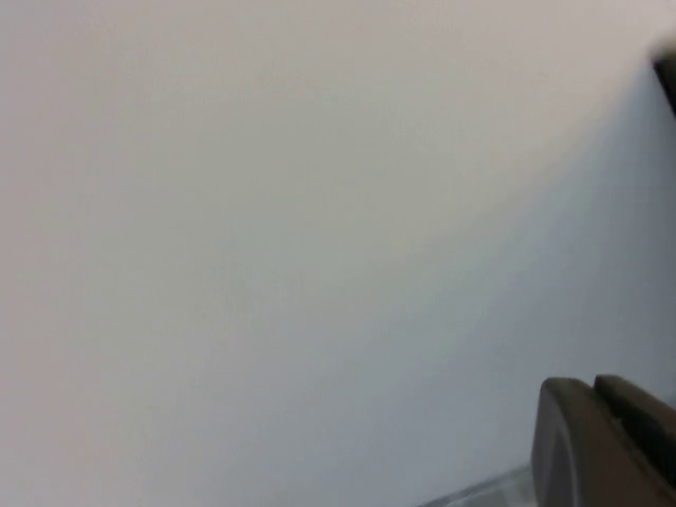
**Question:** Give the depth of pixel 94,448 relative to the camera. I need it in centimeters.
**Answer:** About 54.5 centimeters

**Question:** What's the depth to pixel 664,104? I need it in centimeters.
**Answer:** About 52.3 centimeters

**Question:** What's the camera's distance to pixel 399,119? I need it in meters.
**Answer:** About 0.506 meters

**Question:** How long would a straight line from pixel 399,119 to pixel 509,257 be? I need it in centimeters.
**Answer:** About 15.1 centimeters

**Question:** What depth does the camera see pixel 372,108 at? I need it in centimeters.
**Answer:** About 50.2 centimeters

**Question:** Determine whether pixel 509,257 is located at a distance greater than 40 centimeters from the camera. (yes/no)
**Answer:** Yes

